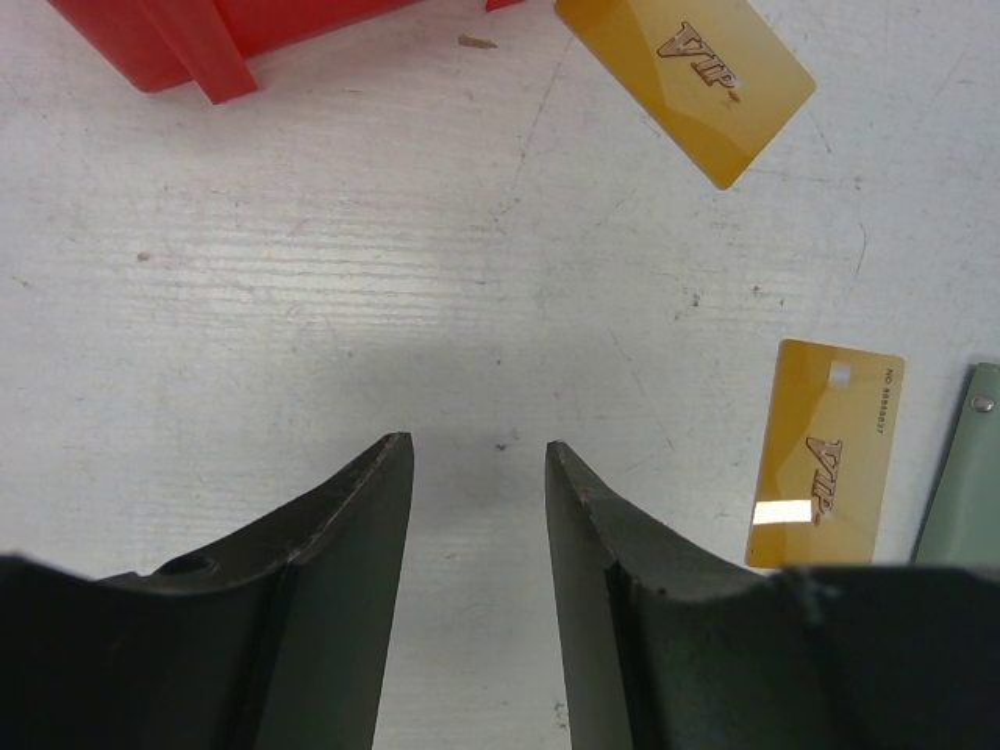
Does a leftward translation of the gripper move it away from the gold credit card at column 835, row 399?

yes

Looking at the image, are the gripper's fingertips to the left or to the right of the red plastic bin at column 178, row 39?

right

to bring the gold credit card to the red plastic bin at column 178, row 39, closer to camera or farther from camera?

closer

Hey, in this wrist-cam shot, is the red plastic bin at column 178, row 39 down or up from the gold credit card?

up

